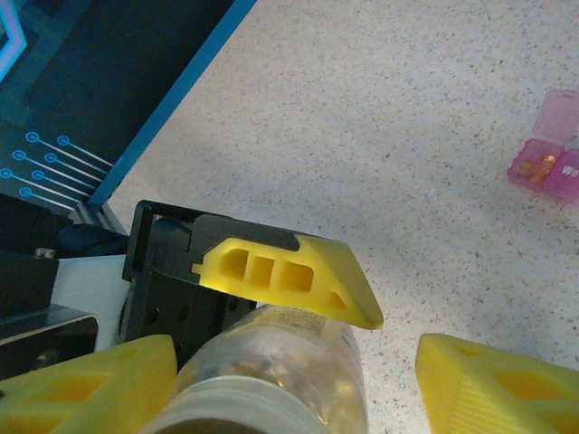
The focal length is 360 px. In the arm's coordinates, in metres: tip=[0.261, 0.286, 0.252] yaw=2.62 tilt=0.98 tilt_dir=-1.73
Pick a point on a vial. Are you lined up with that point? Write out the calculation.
Vial: at (289, 353)
Where the gripper would land if lowered straight down: (296, 352)
Error right in the image ≈ 0.002 m
Error up in the image ≈ -0.001 m
Image right, in the arm's axes = (cos(yaw), sin(yaw)) = (cos(2.62), sin(2.62)) = (-0.867, 0.498)
Image up, in the arm's axes = (-sin(yaw), cos(yaw)) = (-0.498, -0.867)
Move = error right × image right + error up × image up = 0.002 × (-0.867, 0.498) + (-0.001) × (-0.498, -0.867) = (-0.001, 0.002) m
New position = tip + move = (0.261, 0.286) + (-0.001, 0.002) = (0.260, 0.288) m
Length of the move = √((-0.001)² + 0.002²) = 0.002 m
Lined up (within 0.02 m)? 0.002 < 0.02, so yes
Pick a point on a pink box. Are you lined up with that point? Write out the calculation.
Pink box: at (547, 149)
Where the gripper would land if lowered straight down: (296, 352)
Error right in the image ≈ 0.117 m
Error up in the image ≈ 0.162 m
Image right, in the arm's axes = (cos(yaw), sin(yaw)) = (cos(2.62), sin(2.62)) = (-0.867, 0.498)
Image up, in the arm's axes = (-sin(yaw), cos(yaw)) = (-0.498, -0.867)
Move = error right × image right + error up × image up = 0.117 × (-0.867, 0.498) + 0.162 × (-0.498, -0.867) = (-0.182, -0.082) m
New position = tip + move = (0.261, 0.286) + (-0.182, -0.082) = (0.079, 0.204) m
Length of the move = √((-0.182)² + (-0.082)²) = 0.200 m
Lined up (within 0.02 m)? 0.200 ≥ 0.02, so no
